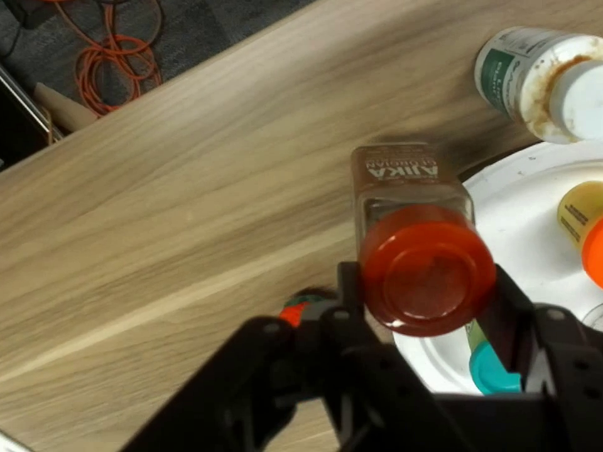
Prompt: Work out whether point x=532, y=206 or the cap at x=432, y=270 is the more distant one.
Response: point x=532, y=206

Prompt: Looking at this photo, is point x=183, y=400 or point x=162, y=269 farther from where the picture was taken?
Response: point x=162, y=269

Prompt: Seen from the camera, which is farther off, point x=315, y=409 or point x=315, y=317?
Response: point x=315, y=409

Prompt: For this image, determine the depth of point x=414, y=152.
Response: 0.208 meters

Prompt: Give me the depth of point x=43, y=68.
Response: 1.336 meters

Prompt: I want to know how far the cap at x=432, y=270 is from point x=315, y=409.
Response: 0.261 meters

